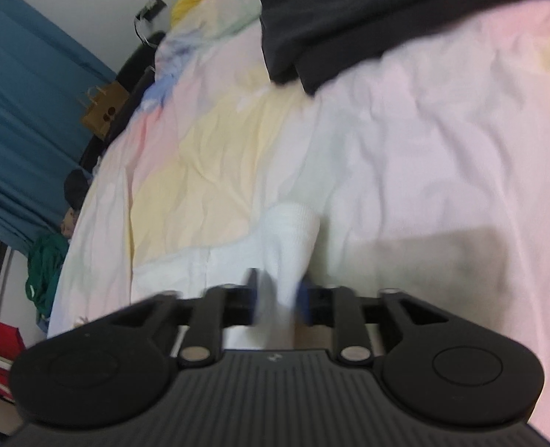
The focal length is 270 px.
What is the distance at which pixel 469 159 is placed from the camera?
155mm

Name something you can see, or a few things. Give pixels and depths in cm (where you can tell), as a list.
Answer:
- sheet (419, 147): 18.6 cm
- trousers (290, 236)
- dark garment (346, 25): 22.3 cm

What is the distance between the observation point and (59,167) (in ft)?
4.32

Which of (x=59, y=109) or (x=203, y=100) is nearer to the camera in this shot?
(x=203, y=100)

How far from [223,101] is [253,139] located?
0.410ft

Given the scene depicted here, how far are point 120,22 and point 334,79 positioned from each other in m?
1.75

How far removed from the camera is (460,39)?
183mm

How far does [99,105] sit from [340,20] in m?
1.63

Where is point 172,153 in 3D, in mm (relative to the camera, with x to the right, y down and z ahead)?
(-168, -114, 420)

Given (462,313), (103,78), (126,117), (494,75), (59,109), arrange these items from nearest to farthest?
(462,313) < (494,75) < (126,117) < (59,109) < (103,78)

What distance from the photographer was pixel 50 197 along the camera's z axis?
1.26 metres

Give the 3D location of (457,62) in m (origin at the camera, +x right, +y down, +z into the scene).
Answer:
(0.168, -0.147, 0.180)

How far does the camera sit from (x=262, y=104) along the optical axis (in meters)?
0.32

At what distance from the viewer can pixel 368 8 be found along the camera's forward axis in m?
0.20

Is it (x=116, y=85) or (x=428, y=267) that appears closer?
(x=428, y=267)

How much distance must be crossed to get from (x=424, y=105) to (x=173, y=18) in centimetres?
117.0

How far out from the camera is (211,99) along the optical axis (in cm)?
40.8

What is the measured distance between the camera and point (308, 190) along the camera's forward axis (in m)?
0.23
